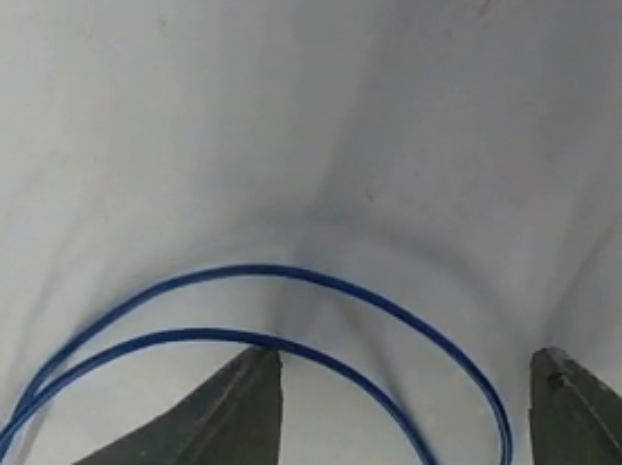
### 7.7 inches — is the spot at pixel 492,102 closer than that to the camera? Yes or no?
yes

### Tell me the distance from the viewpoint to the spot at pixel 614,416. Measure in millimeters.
The spot at pixel 614,416 sits 104 millimeters from the camera.

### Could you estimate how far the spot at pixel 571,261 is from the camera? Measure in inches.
The z-distance from the camera to the spot at pixel 571,261 is 5.5 inches.

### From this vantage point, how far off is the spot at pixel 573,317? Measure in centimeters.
The depth of the spot at pixel 573,317 is 14.3 centimeters.

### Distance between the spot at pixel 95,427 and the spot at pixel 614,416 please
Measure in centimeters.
Straight-line distance, the spot at pixel 95,427 to the spot at pixel 614,416: 10.2 centimeters.

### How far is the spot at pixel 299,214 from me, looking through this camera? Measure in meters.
The distance between the lens and the spot at pixel 299,214 is 0.145 meters.

